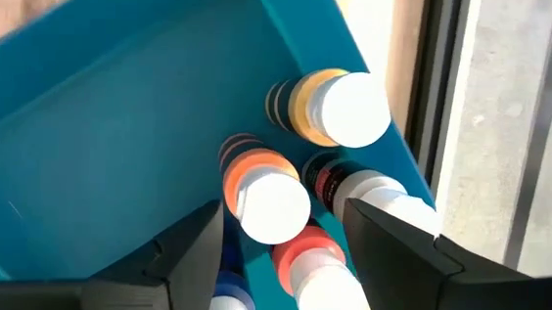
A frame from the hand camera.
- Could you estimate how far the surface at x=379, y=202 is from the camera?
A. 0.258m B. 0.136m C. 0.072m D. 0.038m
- B
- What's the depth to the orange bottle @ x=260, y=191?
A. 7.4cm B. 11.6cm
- B
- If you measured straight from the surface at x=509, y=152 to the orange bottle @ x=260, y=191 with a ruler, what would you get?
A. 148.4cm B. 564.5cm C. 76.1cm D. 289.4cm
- A
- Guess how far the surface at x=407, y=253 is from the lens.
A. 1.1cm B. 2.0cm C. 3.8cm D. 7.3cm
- D
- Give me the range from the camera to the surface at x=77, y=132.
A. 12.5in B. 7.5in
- B
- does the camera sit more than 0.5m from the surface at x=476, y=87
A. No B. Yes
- B
